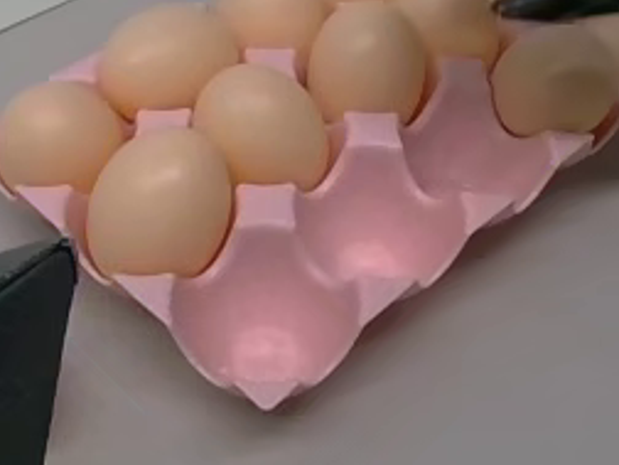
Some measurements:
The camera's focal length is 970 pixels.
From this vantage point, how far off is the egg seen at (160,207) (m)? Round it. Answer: I'd estimate 0.26 meters.
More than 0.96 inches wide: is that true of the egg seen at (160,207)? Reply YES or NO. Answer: YES.
